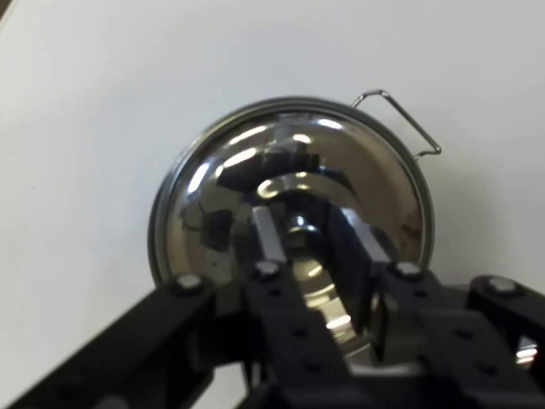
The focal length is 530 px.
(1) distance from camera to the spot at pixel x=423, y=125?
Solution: 232 mm.
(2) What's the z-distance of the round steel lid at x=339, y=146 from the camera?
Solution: 180 mm.
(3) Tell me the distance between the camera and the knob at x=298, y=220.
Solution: 173 mm.
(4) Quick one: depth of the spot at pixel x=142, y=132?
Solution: 217 mm.
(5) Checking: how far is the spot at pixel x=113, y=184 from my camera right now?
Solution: 221 mm.
